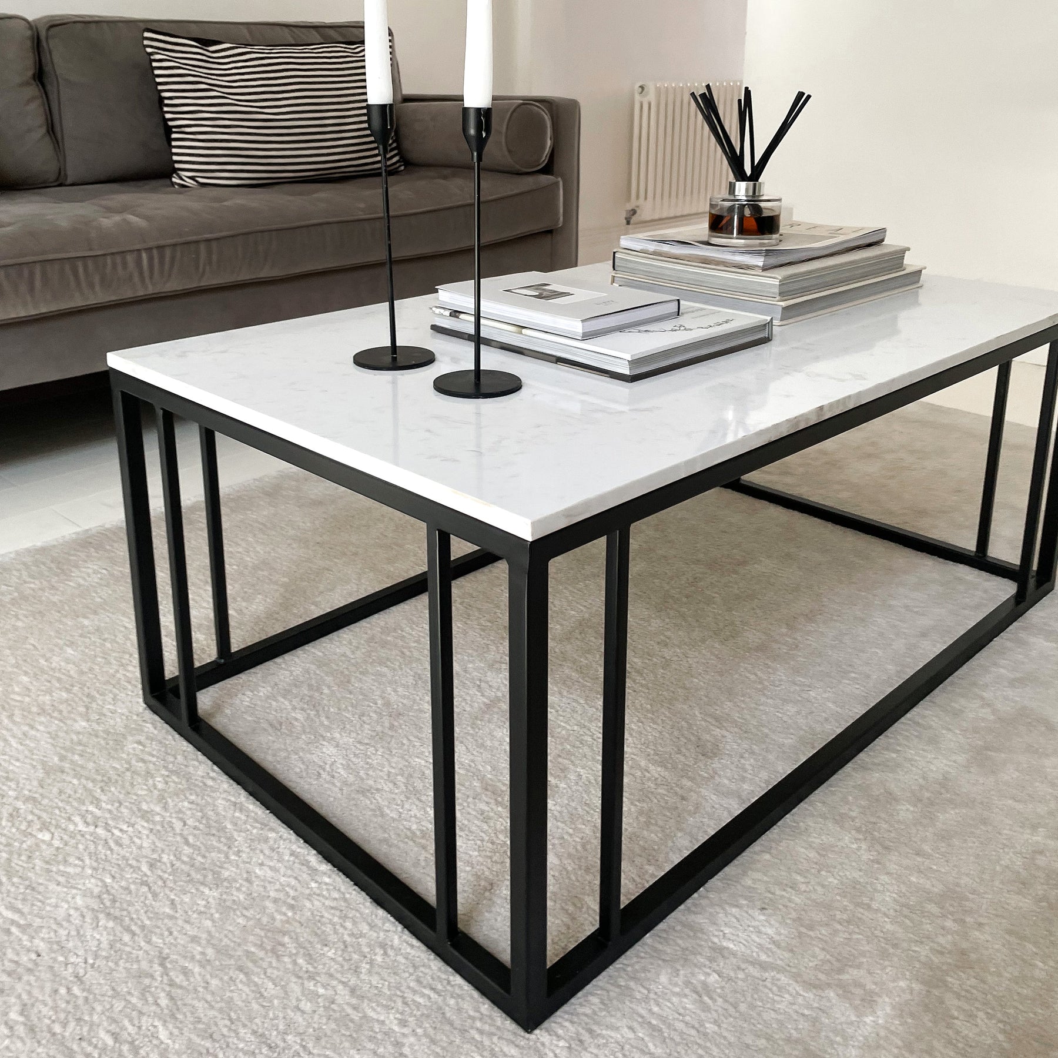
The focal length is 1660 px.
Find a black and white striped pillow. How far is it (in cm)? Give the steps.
Location: (264, 110)
Opposite edges: (160, 93), (395, 140)
Size in the image = √((395 - 160)² + (140 - 93)²) = 240 px
Actual size ≈ 42.8 cm
Distance = focal length · actual size / size in the image = 1660 · 42.8 / 240 = 296.0 cm
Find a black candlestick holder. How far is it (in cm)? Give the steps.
Location: (476, 375)
Opposite edges: (476, 107), (476, 399)
Size in the image = 399 - 107 = 292 px
Actual size ≈ 28.1 cm
Distance = focal length · actual size / size in the image = 1660 · 28.1 / 292 = 159.7 cm
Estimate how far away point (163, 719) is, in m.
1.83
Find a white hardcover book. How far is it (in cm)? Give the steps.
Location: (624, 343)
Opposite edges: (437, 327), (767, 340)
Size in the image = √((767 - 437)² + (340 - 327)²) = 330 px
Actual size ≈ 33.8 cm
Distance = focal length · actual size / size in the image = 1660 · 33.8 / 330 = 170.0 cm
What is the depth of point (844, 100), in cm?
359.1
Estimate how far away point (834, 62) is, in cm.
358.6
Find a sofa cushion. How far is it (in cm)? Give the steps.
Location: (128, 91)
Opposite edges: (52, 113), (363, 24)
Size in the image = √((363 - 52)² + (113 - 24)²) = 323 px
Actual size ≈ 56.4 cm
Distance = focal length · actual size / size in the image = 1660 · 56.4 / 323 = 289.9 cm
